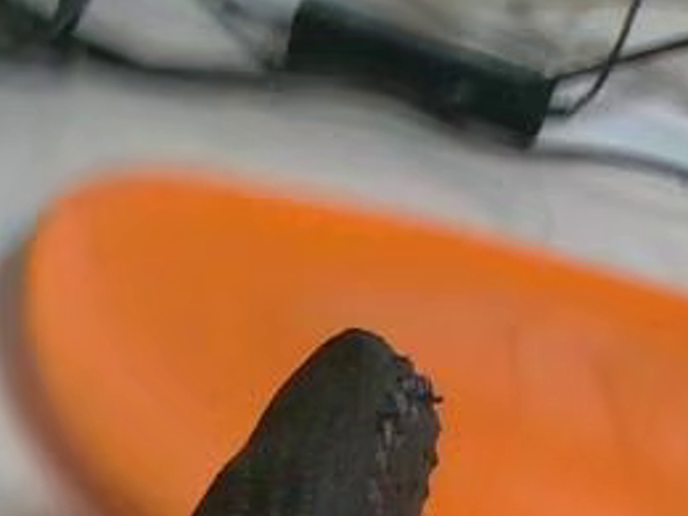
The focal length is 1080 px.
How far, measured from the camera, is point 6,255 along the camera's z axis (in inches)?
11.21

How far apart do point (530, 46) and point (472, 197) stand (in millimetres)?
162

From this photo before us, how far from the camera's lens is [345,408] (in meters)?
0.085

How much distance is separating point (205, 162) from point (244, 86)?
99mm

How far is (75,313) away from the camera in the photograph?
23.1cm

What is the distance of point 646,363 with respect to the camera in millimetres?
307

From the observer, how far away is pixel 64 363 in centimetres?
21.4

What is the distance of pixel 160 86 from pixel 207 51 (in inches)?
2.68

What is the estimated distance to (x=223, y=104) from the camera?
0.462 meters

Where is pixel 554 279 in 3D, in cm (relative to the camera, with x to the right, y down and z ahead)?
(6.6, 0.7, 33.0)

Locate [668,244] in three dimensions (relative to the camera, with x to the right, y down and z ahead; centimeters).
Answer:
(14.5, -0.6, 46.3)

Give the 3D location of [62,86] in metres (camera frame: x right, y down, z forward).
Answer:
(-0.102, -0.063, 0.425)

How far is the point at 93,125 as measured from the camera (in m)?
0.395

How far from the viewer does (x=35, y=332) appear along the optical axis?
22.1 cm

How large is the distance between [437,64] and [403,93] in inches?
0.91

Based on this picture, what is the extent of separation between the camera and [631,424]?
10.68 inches
